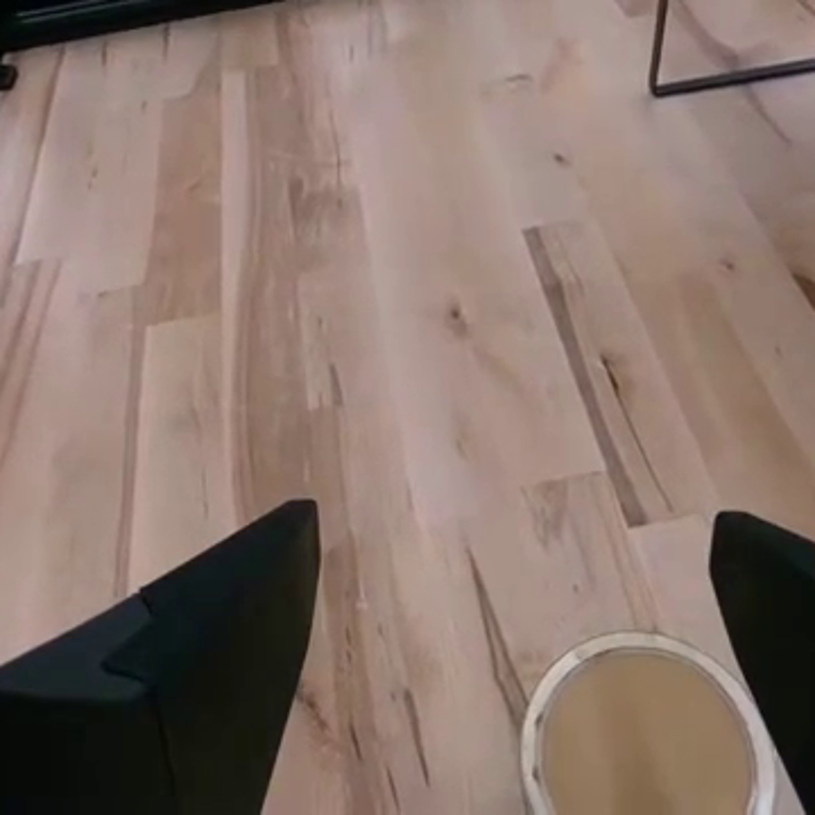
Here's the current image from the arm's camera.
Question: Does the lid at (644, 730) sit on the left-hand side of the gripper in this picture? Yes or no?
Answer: No.

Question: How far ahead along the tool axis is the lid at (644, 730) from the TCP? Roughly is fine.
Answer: Around 4 cm to go.

